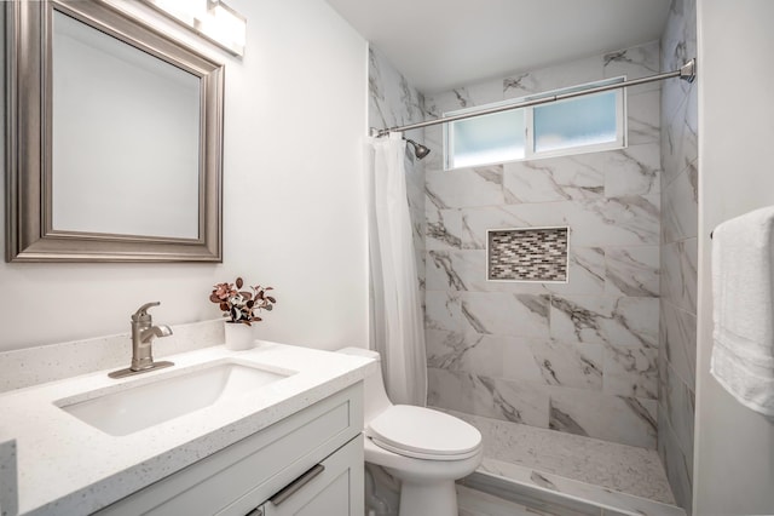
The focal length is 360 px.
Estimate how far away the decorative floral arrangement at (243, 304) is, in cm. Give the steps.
Opposite edges: (209, 301), (276, 301)
Real size ≈ 23.8 cm
Size in the image = 276 - 209 = 67 px
Distance from the camera = focal length × real size / size in the image = 360 × 23.8 / 67 = 127.9 cm
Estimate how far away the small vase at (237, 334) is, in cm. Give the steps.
Opposite edges: (224, 336), (254, 336)
Real size ≈ 10.3 cm
Size in the image = 254 - 224 = 30 px
Distance from the camera = focal length × real size / size in the image = 360 × 10.3 / 30 = 123.6 cm
